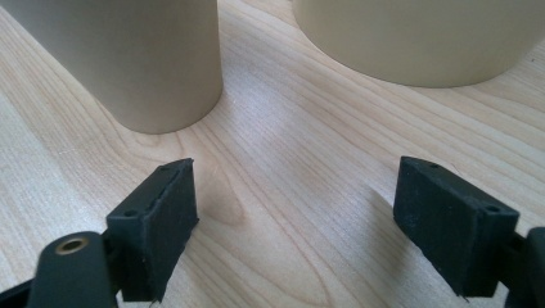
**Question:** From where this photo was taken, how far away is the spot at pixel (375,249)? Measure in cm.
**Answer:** 9.6 cm.

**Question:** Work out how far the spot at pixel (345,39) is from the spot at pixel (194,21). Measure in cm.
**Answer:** 7.4 cm.

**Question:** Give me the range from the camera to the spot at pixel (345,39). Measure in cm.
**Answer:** 13.1 cm.

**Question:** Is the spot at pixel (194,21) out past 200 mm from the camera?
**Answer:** No.

